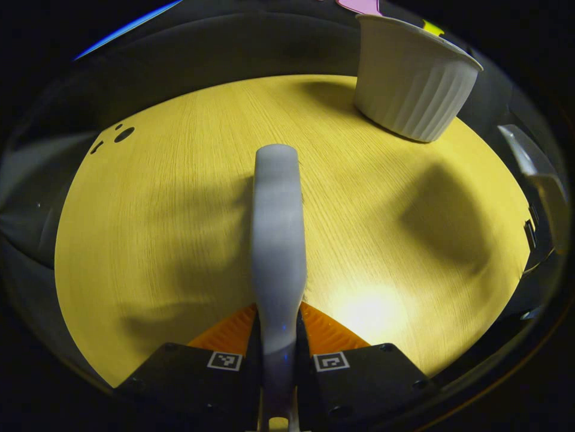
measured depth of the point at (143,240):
16.1 cm
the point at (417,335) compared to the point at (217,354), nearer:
the point at (217,354)
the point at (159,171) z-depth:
20.1 cm
